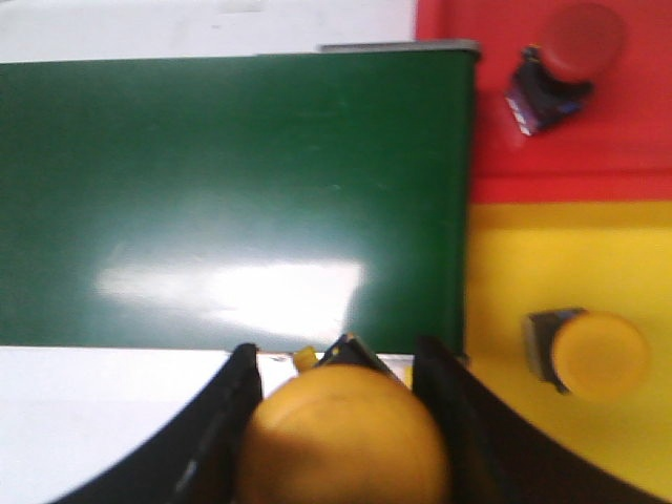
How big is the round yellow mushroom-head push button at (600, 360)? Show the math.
Actual size ≈ 3.7 cm
Opposite edges: (600, 312), (600, 400)
Size in pixels = 400 - 312 = 88 px
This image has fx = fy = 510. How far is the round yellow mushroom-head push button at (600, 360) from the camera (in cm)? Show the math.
Distance from the camera = focal length · actual size / size in pixels = 510 · 3.7 / 88 = 21.4 cm
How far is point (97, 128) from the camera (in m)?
0.266
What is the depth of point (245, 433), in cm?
9.3
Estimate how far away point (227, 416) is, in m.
0.084
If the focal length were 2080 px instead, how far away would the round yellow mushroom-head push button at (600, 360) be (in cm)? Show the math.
Distance from the camera = focal length · actual size / size in pixels = 2080 · 3.7 / 88 = 87.5 cm
